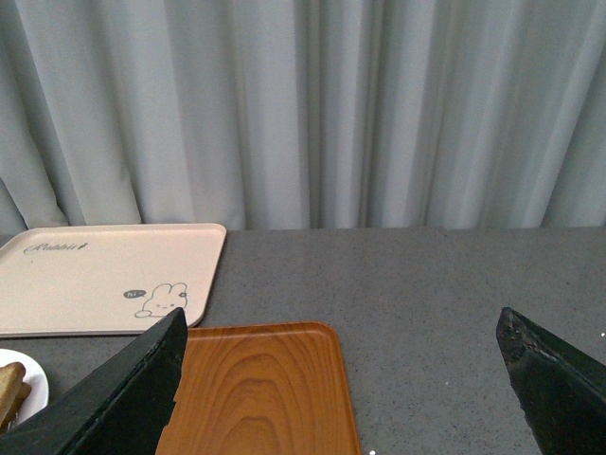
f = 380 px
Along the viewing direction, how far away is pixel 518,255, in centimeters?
63.8 cm or so.
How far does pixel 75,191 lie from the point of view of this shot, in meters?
Somewhere near 0.661 m.
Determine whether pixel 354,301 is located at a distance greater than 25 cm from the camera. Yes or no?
Yes.
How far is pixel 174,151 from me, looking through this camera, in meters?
It's roughly 0.630 m from the lens.
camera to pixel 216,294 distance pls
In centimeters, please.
Depth: 55.5 cm.
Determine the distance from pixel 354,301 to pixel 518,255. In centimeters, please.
It comes to 31.5 cm.
